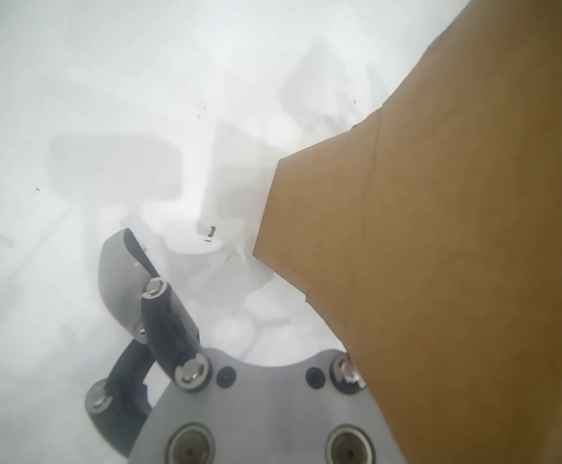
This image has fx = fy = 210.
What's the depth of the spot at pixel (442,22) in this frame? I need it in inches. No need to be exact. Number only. 9
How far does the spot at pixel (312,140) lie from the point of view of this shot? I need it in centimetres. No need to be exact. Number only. 17
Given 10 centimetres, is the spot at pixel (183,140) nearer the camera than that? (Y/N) N
